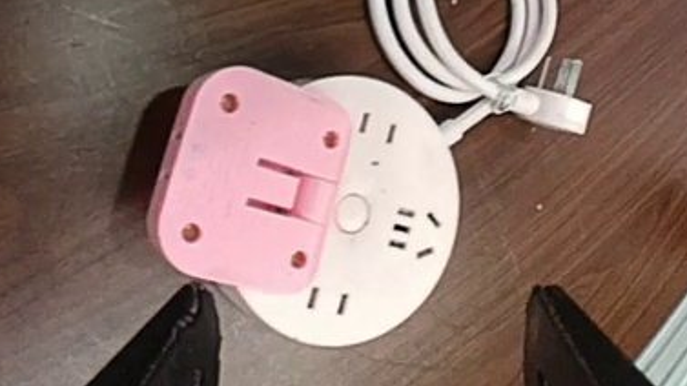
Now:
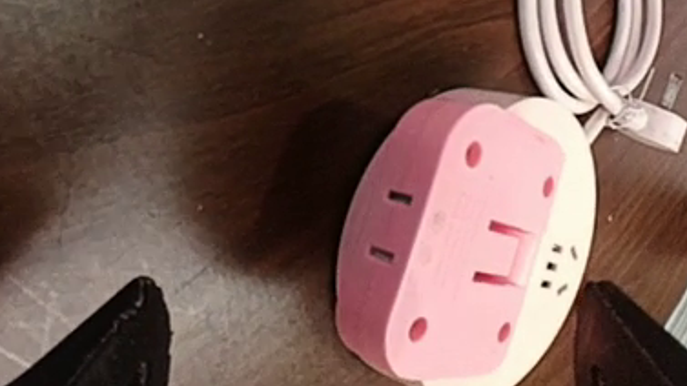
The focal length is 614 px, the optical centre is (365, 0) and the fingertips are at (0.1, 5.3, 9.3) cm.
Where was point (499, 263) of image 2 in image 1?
[278, 196]
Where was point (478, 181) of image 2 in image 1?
[238, 124]
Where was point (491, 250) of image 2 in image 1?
[264, 182]
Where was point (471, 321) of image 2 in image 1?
[253, 239]
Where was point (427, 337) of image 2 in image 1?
[202, 241]
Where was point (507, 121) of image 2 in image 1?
[266, 81]
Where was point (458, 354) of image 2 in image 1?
[243, 265]
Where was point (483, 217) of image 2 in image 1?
[250, 154]
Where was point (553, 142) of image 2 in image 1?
[333, 104]
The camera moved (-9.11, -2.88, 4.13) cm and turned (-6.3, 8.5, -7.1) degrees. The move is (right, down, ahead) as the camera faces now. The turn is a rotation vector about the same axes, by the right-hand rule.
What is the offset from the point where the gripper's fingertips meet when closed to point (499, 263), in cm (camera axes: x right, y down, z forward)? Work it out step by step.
Same point in image 1: (278, 196)
Lens distortion: noticeable, but triangulation still works here
With the camera's turn undone = (278, 196) rotated by (6.3, -8.5, 7.1) degrees = (166, 112)
Disparity in x = 166 − 499 = -333 px
Pixels from centre = 166 − 365 = -199 px
Depth = (focal length × move right − pixels from centre × move ahead) / disparity = (614 × (-9.11) − (-199) × 4.13) / (-333) = (-5593.54 − (-821.87)) / (-333) = -4771.67 / (-333) = 14.3 cm
Right of the camera ≈ 3.4 cm
Down from the camera ≈ 6.7 cm
Offset = (right, down, depth) − fingertips = (3.4, 6.7, 14.3) − (0.1, 5.3, 9.3) = (3.3, 1.4, 5.0) cm
Between the fingers? no
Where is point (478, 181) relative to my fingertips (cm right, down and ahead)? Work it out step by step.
Same point in image 1: (238, 124)
Lens distortion: small
With the camera's turn undone = (238, 124) rotated by (6.3, -8.5, 7.1) degrees = (131, 36)
Disparity in x = 131 − 478 = -347 px
Pixels from centre = 131 − 365 = -234 px
Depth = (focal length × move right − pixels from centre × move ahead) / disparity = (614 × (-9.11) − (-234) × 4.13) / (-347) = (-5593.54 − (-966.42)) / (-347) = -4627.12 / (-347) = 13.3 cm
Right of the camera ≈ 2.6 cm
Down from the camera ≈ 4.1 cm
Offset = (right, down, depth) − fingertips = (2.6, 4.1, 13.3) − (0.1, 5.3, 9.3) = (2.5, -1.2, 4.0) cm
Between the fingers? no
